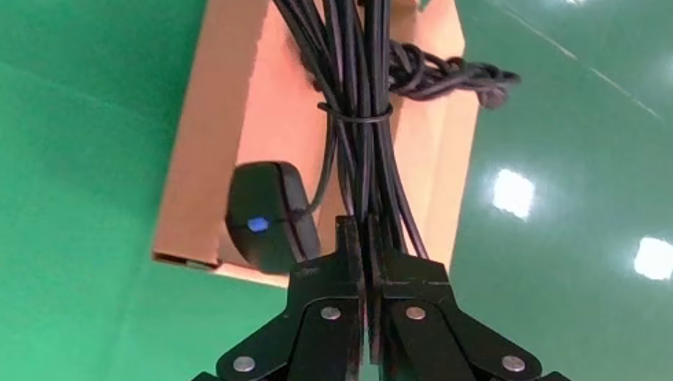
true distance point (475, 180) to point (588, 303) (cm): 22.3
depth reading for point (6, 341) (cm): 35.9
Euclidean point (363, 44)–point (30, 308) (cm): 32.4
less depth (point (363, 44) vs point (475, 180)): point (363, 44)
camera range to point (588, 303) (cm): 68.2
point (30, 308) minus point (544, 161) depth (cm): -28.2
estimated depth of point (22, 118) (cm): 37.2
